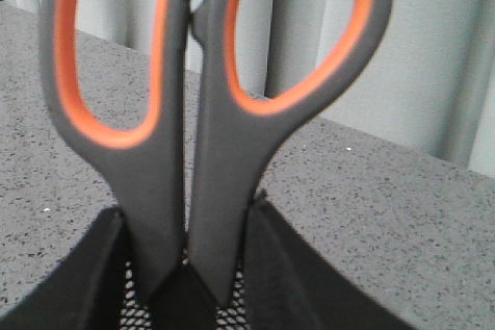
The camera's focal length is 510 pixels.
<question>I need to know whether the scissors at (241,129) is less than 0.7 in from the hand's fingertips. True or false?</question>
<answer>False</answer>
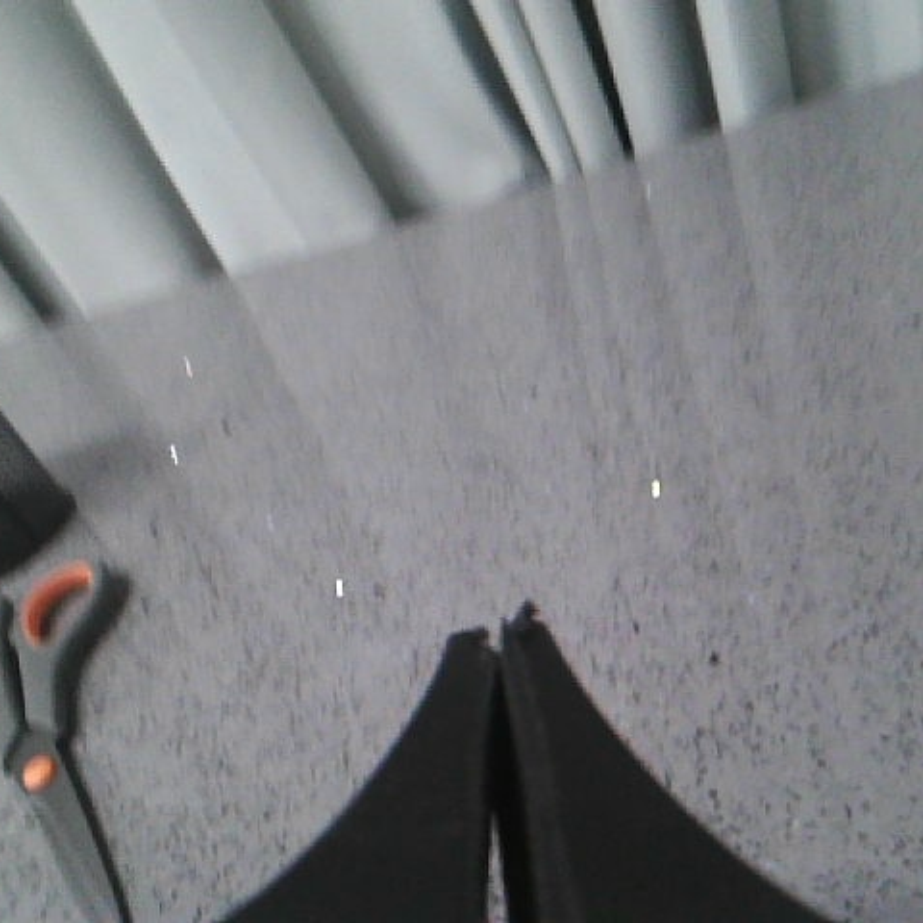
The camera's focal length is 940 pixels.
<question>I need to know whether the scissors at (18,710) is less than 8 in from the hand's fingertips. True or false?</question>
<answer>False</answer>
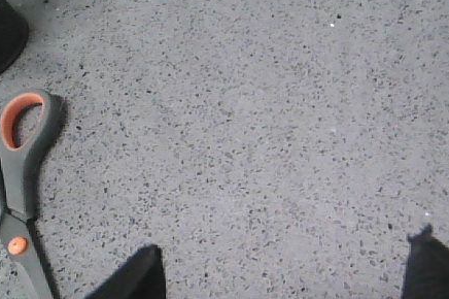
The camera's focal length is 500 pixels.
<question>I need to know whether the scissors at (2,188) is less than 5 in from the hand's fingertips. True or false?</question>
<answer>False</answer>
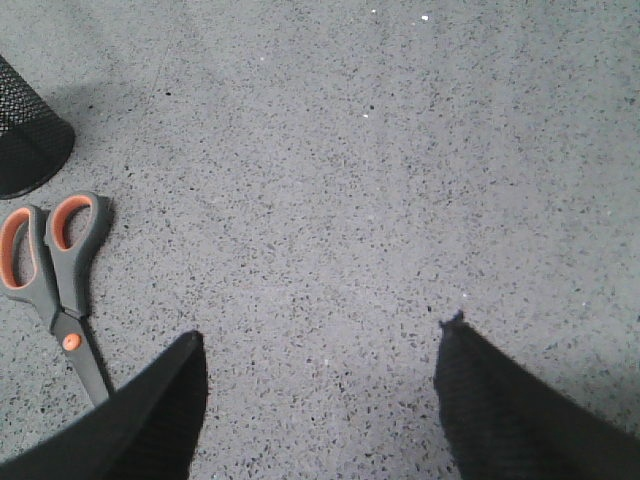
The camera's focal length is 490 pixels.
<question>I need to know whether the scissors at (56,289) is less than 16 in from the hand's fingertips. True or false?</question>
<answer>True</answer>
